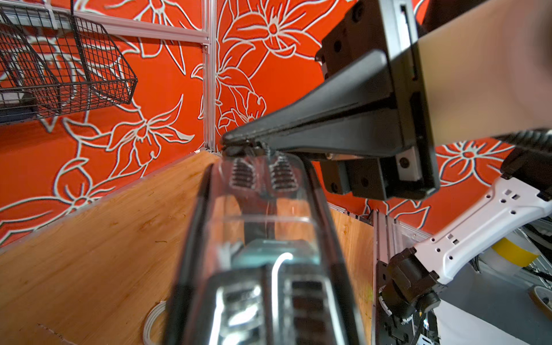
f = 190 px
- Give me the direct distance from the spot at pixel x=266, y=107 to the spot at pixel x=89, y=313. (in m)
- 0.649 m
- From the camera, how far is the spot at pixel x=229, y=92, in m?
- 0.757 m
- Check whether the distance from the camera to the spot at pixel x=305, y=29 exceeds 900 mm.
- no
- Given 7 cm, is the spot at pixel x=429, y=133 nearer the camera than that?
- no
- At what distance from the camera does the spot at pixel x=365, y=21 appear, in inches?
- 4.0 in
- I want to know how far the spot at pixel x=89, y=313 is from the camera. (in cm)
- 32.9 cm
